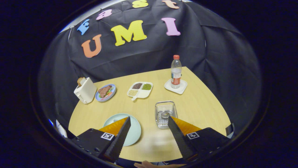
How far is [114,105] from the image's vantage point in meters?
0.408

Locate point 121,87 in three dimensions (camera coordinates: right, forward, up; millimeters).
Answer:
(-239, 568, -14)

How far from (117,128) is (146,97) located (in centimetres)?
32.9

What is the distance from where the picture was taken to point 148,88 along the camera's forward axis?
0.480 m

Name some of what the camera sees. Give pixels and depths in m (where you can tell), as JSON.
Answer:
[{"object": "pale green plate", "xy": [135, 130], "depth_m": 0.253}, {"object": "wooden table", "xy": [200, 107], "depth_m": 0.283}, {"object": "white toaster", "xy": [84, 93]}, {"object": "white coaster", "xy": [182, 87], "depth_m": 0.423}, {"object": "fork", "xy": [115, 120]}, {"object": "water bottle", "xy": [176, 72]}]

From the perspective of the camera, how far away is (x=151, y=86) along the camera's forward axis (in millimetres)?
487

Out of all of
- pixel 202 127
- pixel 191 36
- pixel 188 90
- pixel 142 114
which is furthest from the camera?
pixel 191 36

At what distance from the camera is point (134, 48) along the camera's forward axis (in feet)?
2.207

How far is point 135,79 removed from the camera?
0.623m

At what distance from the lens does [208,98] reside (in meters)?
0.305

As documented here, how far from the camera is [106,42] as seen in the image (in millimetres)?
565

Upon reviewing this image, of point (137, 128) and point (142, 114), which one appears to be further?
point (142, 114)

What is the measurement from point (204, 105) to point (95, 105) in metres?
0.690

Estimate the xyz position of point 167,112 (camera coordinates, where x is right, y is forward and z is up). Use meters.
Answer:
(0.073, 0.304, -0.131)

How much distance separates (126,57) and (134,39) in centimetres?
23.9

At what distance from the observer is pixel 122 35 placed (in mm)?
560

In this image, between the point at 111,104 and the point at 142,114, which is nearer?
the point at 142,114

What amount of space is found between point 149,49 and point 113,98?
63.0 centimetres
